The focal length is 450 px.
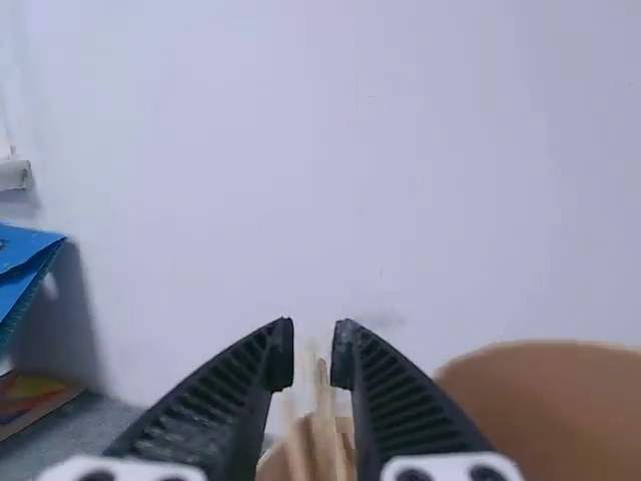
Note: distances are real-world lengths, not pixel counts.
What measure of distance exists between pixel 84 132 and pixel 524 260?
1.227 feet

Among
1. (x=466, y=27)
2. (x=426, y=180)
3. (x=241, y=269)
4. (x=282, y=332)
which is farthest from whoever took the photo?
(x=241, y=269)

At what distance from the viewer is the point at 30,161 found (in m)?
0.433

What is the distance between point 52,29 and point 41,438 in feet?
1.227

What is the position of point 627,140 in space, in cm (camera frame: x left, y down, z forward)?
(-16.7, -5.6, 25.5)

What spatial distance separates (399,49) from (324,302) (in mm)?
190

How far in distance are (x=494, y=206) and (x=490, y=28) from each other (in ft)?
0.346

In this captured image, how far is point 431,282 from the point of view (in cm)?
32.0

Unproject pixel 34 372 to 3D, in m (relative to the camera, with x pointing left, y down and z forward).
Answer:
(0.339, 0.151, 0.518)

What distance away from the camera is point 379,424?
0.288 feet

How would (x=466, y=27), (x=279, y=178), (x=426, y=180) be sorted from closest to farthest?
(x=466, y=27)
(x=426, y=180)
(x=279, y=178)

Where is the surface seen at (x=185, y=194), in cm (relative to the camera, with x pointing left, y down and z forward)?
(12.1, -3.8, 37.8)

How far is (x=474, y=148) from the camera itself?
28.4cm

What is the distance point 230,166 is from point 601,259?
10.41 inches

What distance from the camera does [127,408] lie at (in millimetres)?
468

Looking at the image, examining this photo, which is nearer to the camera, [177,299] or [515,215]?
[515,215]

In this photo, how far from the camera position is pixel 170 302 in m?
0.417

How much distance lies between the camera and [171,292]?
16.28 inches

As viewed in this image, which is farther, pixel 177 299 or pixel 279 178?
pixel 177 299

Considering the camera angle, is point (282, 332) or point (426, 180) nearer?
point (282, 332)

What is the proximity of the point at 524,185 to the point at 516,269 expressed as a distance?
55 millimetres

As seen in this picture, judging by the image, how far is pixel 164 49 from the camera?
1.140 ft

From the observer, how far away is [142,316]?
1.430 feet
